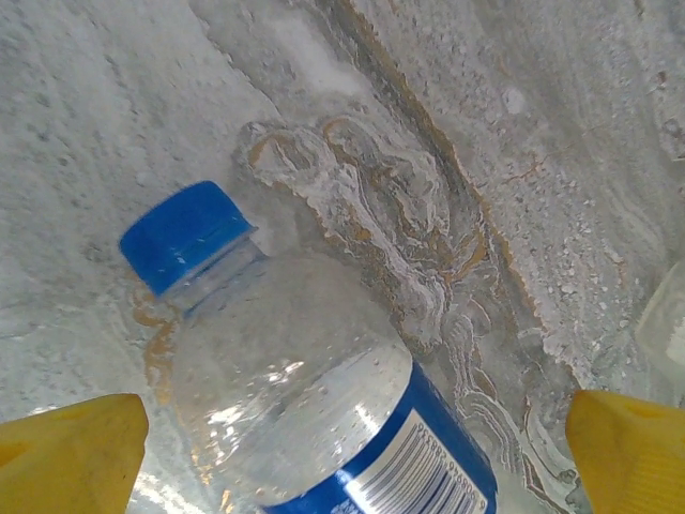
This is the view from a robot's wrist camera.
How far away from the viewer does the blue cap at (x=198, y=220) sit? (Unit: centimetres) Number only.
10.2
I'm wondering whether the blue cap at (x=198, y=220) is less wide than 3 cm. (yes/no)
Yes.
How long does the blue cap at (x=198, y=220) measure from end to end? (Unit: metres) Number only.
0.029
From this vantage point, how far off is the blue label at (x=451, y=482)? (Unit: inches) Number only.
4.1
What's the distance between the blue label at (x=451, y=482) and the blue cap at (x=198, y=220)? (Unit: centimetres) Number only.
9.1
